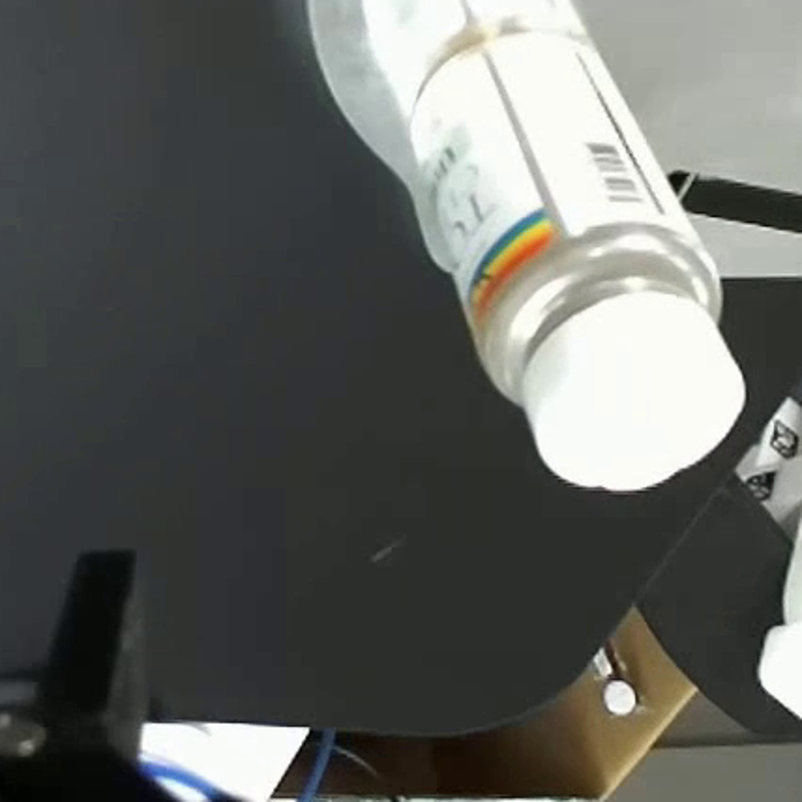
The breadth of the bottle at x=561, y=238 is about 48mm.
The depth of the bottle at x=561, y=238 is 271mm.
